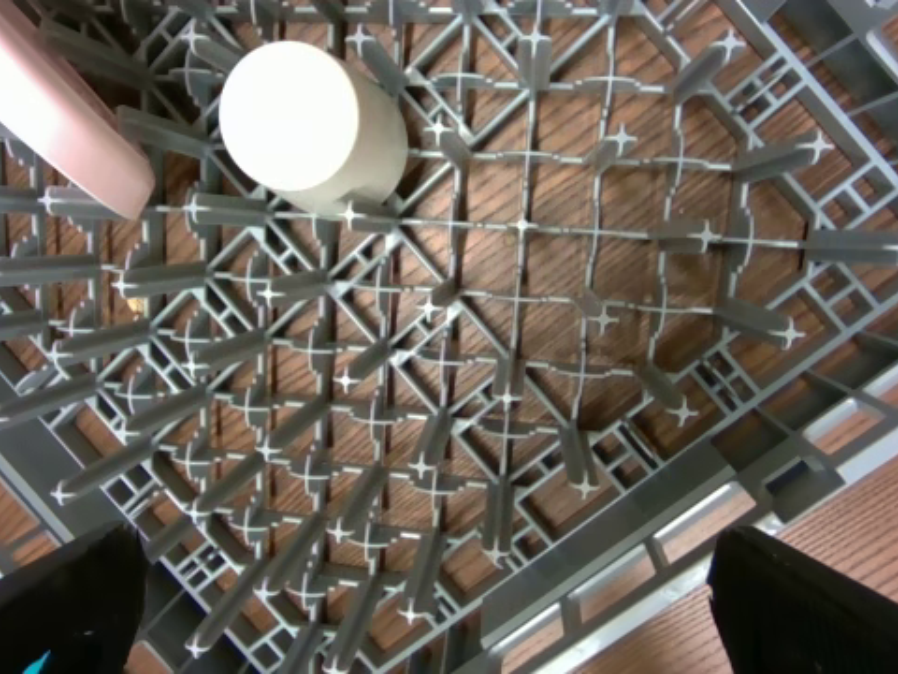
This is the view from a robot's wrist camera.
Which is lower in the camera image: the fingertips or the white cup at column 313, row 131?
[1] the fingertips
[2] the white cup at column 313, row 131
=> [1] the fingertips
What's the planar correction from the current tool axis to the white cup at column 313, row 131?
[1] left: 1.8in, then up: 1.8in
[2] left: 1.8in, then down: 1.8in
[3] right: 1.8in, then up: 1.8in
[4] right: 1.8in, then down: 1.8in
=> [1] left: 1.8in, then up: 1.8in
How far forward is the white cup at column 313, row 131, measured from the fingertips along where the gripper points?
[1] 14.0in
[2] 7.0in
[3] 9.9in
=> [2] 7.0in
